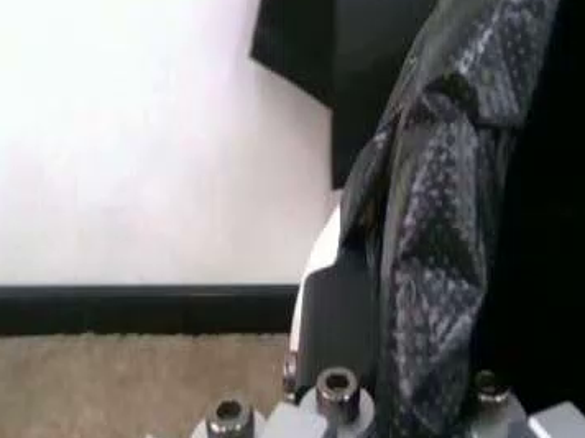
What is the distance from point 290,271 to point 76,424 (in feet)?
0.765

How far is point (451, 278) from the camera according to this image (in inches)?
3.46

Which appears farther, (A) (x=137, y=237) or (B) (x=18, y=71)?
(A) (x=137, y=237)

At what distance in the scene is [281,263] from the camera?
56.0 centimetres

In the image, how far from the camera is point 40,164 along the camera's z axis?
47.9 centimetres

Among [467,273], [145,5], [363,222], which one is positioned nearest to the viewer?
[467,273]

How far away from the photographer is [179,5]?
42.5 cm

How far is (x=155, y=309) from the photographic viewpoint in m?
0.568

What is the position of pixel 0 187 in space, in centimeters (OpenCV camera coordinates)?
(-25.3, -2.0, 48.6)

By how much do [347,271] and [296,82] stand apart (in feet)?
1.045

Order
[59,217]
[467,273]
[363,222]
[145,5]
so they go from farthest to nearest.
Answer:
[59,217], [145,5], [363,222], [467,273]

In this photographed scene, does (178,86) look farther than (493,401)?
Yes

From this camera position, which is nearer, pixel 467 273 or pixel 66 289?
pixel 467 273

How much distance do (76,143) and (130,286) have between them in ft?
0.439

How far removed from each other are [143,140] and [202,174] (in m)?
0.056

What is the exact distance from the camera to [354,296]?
118mm

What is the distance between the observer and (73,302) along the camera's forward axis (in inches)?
21.83

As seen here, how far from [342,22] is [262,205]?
0.677 ft

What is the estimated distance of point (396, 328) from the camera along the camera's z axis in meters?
0.088

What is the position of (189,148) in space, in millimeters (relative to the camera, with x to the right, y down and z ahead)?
(-90, -46, 486)

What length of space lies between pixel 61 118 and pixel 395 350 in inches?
17.04

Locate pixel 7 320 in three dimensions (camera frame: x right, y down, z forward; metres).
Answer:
(-0.286, 0.078, 0.554)

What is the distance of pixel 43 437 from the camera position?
1.648 feet
